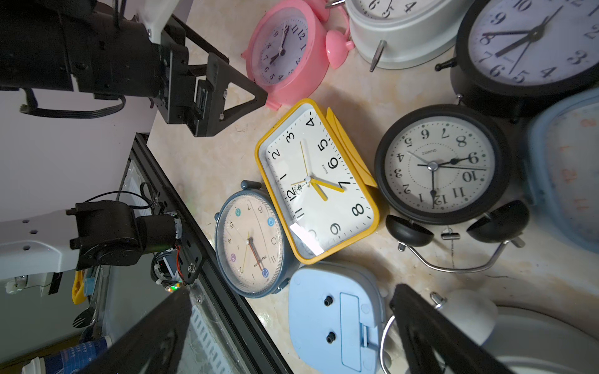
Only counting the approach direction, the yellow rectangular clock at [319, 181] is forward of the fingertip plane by 135 mm.
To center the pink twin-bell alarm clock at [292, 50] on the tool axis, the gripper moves 2 mm left and 106 mm up.
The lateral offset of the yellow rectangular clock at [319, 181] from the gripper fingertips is 27 mm right.
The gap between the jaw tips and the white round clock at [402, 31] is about 206 mm.
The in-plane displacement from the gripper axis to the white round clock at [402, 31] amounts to 91 mm right and 113 mm up.
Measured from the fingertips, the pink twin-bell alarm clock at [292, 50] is 264 mm away.
